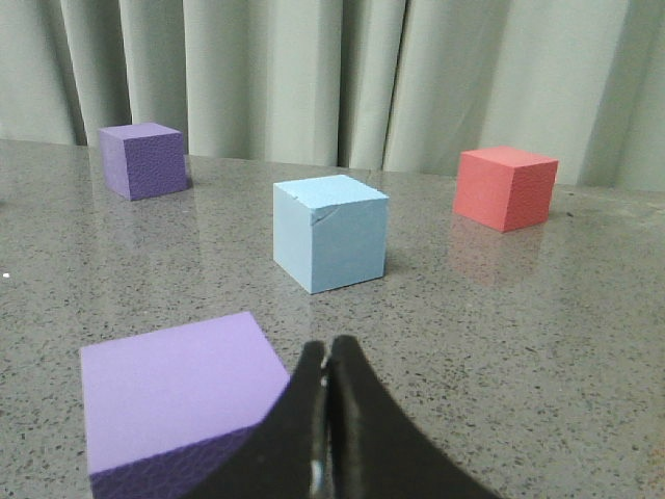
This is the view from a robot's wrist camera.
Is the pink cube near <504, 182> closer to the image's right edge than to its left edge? Yes.
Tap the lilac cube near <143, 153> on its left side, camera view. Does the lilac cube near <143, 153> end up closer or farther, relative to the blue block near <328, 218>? Closer.
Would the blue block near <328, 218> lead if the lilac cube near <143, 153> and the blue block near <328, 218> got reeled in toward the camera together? Yes.
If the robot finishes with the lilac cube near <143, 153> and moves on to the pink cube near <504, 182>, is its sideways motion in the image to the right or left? Right.
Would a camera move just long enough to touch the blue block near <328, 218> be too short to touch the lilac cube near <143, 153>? Yes.
